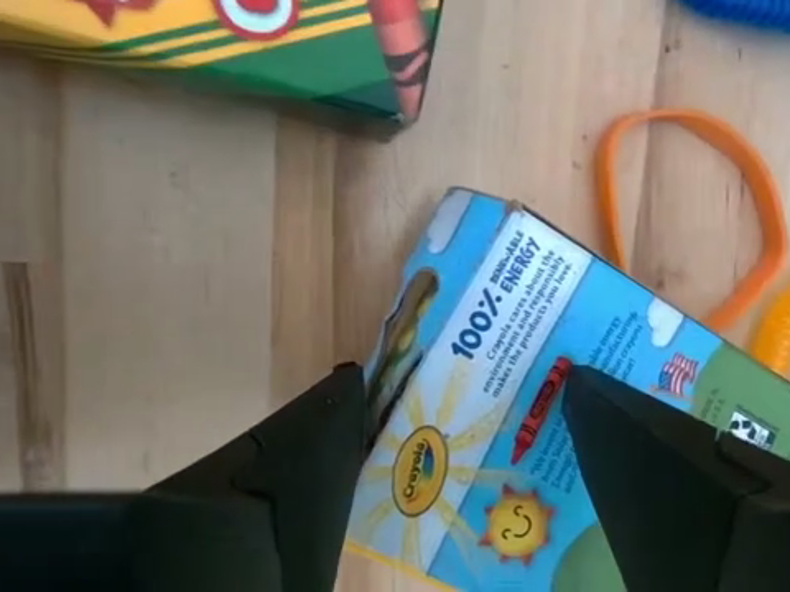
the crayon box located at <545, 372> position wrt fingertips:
0.014 m to the right, 0.007 m up and 0.004 m back
